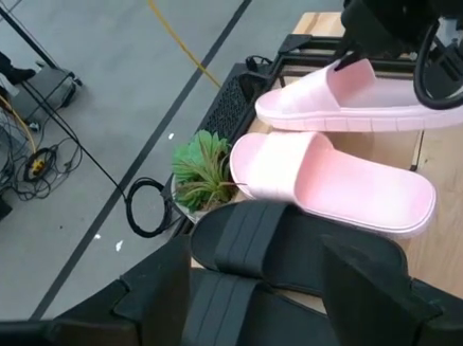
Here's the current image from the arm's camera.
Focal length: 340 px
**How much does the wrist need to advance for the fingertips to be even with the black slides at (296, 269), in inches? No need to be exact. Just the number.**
8

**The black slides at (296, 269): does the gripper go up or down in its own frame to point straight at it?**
down

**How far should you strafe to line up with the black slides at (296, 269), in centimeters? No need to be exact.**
right by 6

